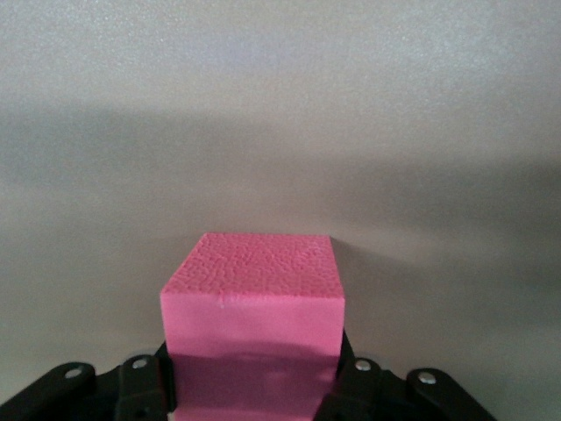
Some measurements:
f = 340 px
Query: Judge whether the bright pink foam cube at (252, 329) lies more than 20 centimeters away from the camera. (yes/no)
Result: no
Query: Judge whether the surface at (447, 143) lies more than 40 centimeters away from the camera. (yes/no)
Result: no
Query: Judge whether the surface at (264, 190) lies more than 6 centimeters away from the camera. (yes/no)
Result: yes
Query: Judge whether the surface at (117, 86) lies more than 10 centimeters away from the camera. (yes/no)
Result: yes
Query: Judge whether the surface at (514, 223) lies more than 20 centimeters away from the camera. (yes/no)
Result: no
